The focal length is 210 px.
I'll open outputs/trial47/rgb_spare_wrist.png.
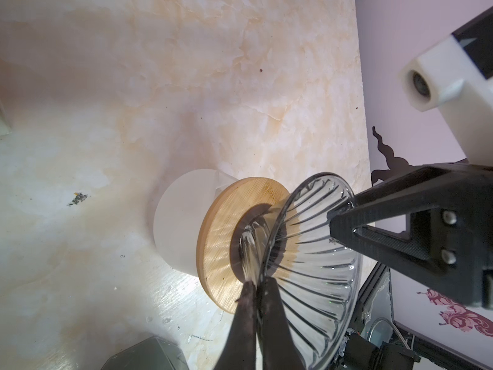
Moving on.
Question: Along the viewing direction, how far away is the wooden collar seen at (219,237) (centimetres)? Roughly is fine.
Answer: 14

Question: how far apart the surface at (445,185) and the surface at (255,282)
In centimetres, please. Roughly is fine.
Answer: 11

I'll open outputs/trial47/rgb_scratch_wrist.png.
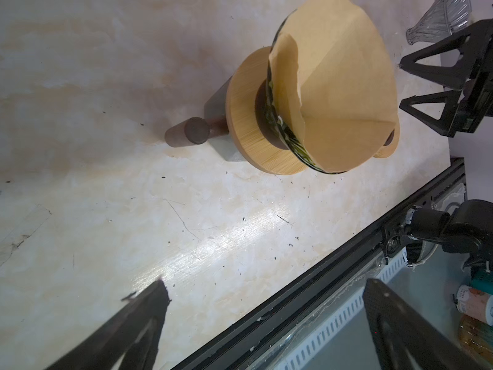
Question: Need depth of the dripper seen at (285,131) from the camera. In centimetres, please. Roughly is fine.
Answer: 11

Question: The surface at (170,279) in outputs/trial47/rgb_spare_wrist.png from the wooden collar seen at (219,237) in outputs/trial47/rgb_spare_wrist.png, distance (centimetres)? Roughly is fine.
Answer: 12

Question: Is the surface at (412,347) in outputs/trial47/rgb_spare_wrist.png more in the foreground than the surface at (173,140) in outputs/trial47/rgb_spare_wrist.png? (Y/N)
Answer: N

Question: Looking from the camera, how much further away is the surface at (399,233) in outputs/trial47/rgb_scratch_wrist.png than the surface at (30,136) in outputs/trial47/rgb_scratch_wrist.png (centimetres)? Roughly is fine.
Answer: 21

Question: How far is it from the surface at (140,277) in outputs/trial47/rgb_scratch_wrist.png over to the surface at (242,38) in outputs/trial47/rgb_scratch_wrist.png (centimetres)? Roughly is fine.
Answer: 29

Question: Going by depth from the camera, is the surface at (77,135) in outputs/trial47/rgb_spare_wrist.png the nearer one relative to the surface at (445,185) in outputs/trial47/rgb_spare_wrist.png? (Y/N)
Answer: N

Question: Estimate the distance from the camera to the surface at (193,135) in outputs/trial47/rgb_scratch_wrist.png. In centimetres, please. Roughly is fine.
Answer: 16

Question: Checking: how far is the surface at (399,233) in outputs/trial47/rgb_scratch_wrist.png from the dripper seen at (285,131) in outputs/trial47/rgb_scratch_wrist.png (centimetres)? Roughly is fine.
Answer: 43

